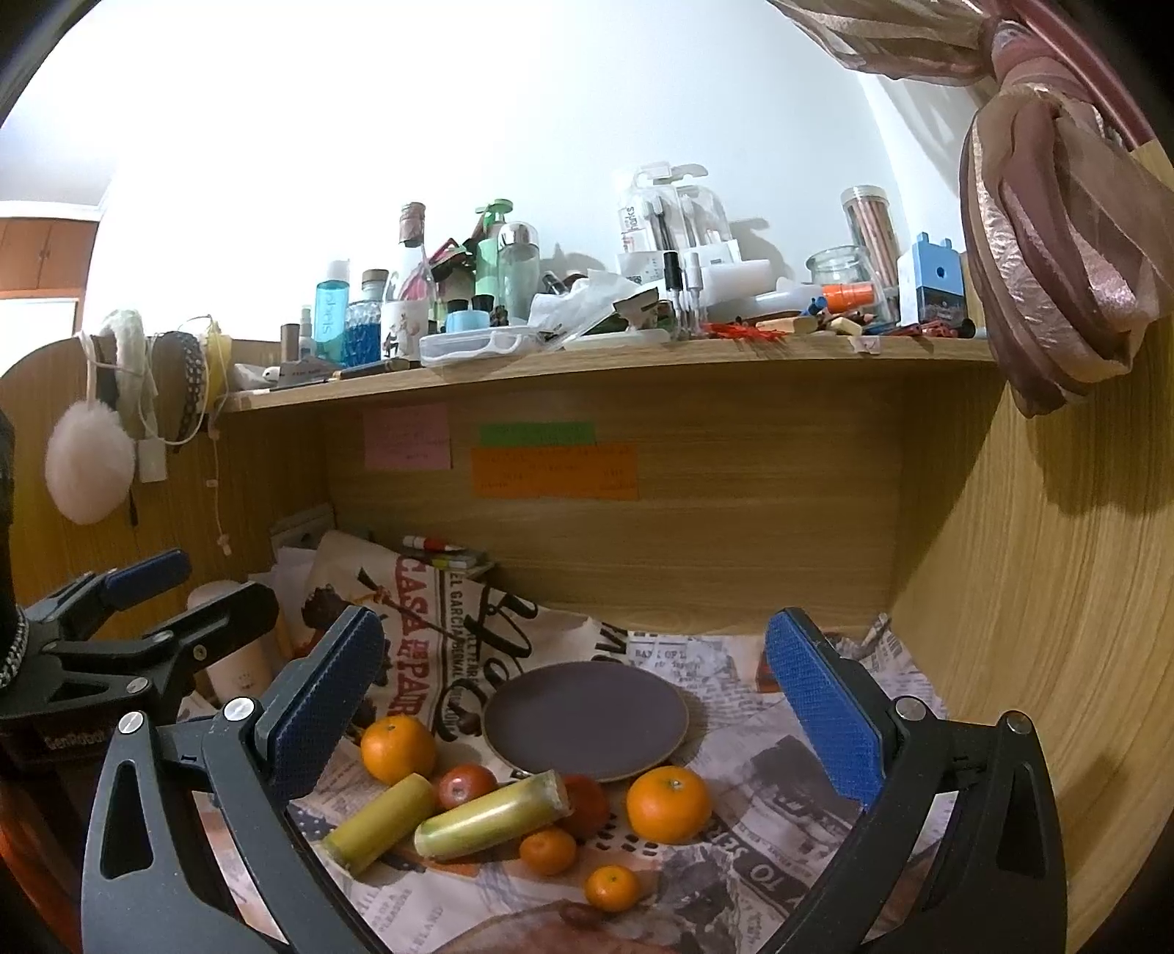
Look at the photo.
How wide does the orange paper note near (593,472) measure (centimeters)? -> 6.0 centimeters
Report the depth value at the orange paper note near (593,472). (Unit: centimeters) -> 52.2 centimeters
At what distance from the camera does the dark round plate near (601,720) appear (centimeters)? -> 40.5 centimeters
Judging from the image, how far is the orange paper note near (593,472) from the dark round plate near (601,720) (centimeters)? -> 27.4 centimeters
